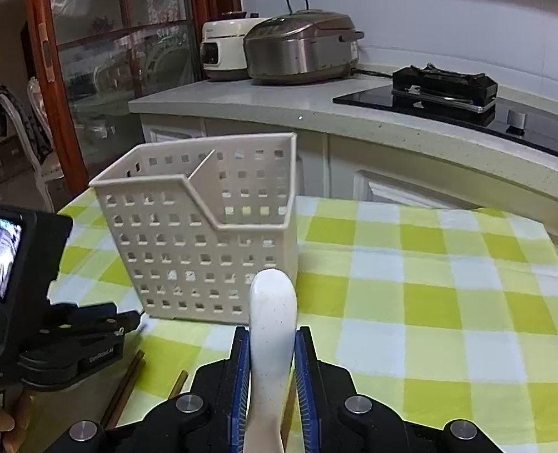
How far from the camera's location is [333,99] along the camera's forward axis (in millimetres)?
633

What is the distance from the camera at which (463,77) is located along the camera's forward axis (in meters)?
0.61

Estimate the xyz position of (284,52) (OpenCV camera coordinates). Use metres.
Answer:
(0.017, -0.463, 0.828)

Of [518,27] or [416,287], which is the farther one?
[518,27]

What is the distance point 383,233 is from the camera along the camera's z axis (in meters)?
0.41

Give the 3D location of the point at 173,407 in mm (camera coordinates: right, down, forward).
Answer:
(-26, 44, 72)

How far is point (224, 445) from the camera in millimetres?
63

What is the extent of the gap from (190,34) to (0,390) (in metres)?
1.55

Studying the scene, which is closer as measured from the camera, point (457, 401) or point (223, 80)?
point (457, 401)

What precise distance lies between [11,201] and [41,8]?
9.552 feet

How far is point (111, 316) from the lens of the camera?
260 millimetres

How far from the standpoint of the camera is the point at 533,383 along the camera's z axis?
0.676 feet

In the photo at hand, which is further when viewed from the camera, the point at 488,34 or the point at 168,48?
the point at 168,48

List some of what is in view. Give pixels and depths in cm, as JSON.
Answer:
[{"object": "white ceramic spoon", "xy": [269, 377], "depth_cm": 11.5}]

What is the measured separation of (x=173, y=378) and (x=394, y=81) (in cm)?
70.3

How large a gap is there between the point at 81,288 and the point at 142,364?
0.517 ft

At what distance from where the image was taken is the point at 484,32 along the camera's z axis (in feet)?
2.44

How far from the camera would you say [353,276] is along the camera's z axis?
0.34 m
